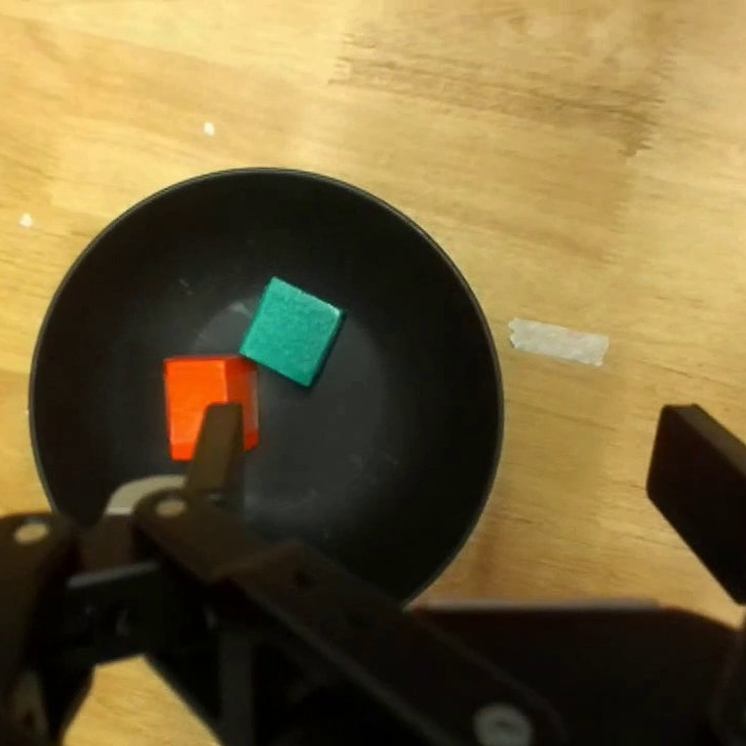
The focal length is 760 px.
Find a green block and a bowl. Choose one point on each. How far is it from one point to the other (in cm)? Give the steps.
Green block: at (293, 332), depth ~ 31.9 cm
Bowl: at (395, 413), depth ~ 32.8 cm
Difference across the image ~ 5.6 cm
Depth difference = 32.8 - 31.9 = 0.9 cm
Straight-line distance = sqrt(difference across the image**2 + depth difference**2) = sqrt(5.6**2 + 0.9**2) = 5.7 cm
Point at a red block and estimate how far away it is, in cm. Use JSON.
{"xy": [190, 399], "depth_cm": 30.5}
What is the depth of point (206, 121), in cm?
34.0
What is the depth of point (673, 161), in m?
0.314
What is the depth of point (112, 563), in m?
0.110
